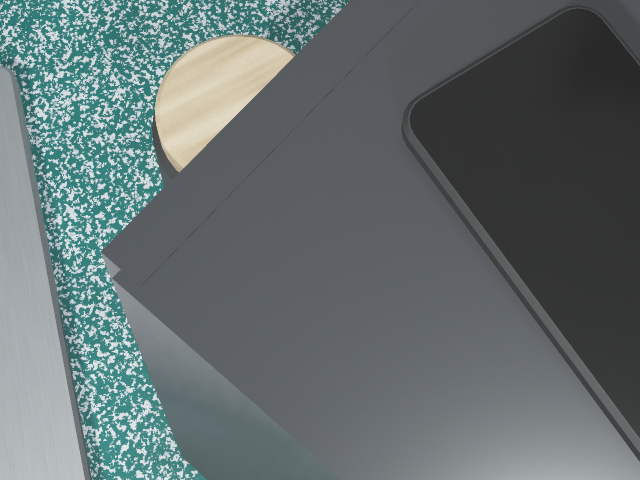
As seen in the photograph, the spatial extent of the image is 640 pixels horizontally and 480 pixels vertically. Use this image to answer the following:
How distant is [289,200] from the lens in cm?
44.0

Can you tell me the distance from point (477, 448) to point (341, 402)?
0.040 metres

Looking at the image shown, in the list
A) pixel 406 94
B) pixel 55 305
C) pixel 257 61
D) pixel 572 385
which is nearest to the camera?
pixel 572 385

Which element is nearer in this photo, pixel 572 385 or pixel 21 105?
pixel 572 385

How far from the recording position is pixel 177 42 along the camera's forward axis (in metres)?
0.739

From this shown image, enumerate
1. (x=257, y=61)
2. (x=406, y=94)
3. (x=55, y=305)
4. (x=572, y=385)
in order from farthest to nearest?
(x=55, y=305)
(x=257, y=61)
(x=406, y=94)
(x=572, y=385)

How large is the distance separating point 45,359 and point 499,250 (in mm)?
305

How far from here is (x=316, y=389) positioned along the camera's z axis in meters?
0.421

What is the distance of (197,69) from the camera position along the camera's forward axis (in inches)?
24.34

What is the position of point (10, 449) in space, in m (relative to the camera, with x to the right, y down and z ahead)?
(-0.135, 0.091, 0.658)

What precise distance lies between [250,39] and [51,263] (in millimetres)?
152

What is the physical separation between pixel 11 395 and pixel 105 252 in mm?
253

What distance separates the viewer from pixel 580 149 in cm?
43.7

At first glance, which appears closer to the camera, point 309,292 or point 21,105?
point 309,292

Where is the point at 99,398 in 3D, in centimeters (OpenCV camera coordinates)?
(-9.9, 7.1, 67.8)

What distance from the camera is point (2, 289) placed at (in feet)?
2.240

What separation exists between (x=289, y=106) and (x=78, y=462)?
0.266 meters

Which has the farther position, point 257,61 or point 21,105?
point 21,105

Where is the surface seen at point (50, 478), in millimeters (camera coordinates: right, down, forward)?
(-117, 103, 654)

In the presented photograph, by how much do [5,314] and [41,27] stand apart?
151 millimetres

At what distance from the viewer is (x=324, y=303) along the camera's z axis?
16.89 inches

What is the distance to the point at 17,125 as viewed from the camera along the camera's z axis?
710 millimetres

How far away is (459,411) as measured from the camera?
41.9 centimetres
